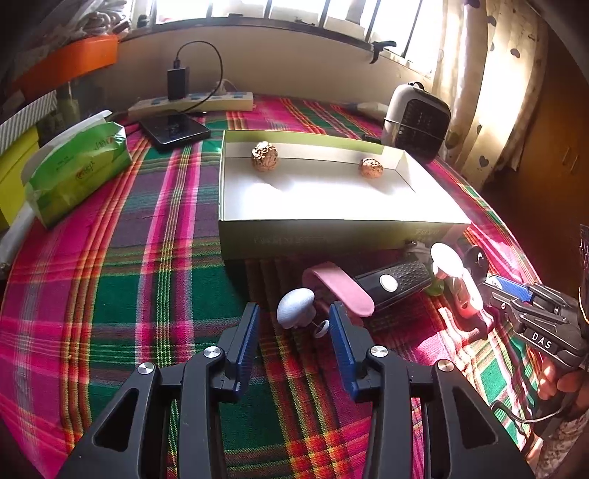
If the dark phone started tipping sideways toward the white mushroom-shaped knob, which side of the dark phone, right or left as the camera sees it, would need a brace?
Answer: Right.
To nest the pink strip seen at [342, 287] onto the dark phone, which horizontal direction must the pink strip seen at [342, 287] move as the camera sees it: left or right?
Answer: Left.
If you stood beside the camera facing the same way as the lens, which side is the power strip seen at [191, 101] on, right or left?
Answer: Left.
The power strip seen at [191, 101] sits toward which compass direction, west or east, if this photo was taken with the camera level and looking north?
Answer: West.
